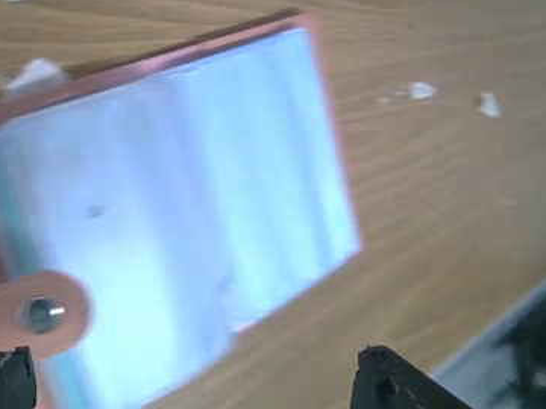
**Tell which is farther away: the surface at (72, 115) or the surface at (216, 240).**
the surface at (216, 240)

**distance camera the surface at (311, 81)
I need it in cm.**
23.2 cm

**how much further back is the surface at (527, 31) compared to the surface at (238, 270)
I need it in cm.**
16.7 cm

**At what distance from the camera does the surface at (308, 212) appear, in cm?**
24.3 cm

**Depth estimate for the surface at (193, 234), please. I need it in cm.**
19.8 cm

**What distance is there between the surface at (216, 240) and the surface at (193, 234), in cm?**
1.2 cm

